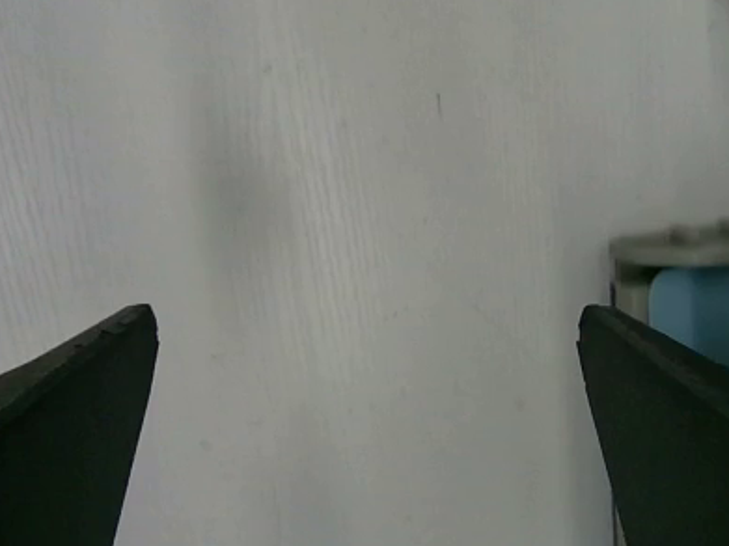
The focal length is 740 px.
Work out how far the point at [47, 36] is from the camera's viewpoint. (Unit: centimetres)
28cm, roughly.
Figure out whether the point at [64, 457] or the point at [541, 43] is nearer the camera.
The point at [64, 457] is nearer the lens.
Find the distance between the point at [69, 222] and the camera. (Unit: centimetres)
I'd estimate 29cm.
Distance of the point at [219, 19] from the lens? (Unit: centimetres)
29cm from the camera.
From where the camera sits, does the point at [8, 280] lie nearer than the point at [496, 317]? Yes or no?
yes
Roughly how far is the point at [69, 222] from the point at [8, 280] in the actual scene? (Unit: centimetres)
3cm
